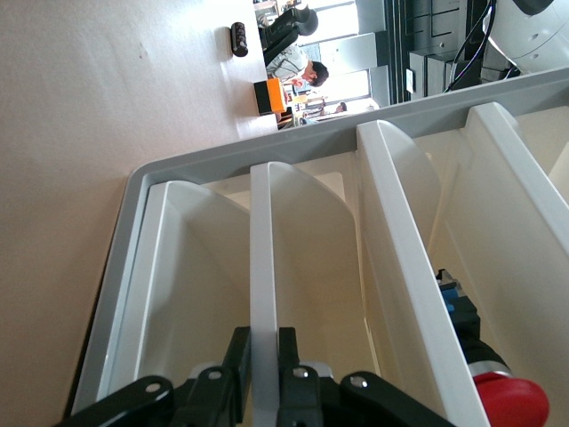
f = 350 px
| the red-capped button at (507, 400) camera range | 12.1 cm. |
| the spot at pixel (246, 98) camera depth | 73.2 cm. |
| point-to-point distance the spot at pixel (91, 23)–the red-capped button at (507, 400) | 28.1 cm. |
| depth to the spot at pixel (91, 23) | 20.7 cm. |
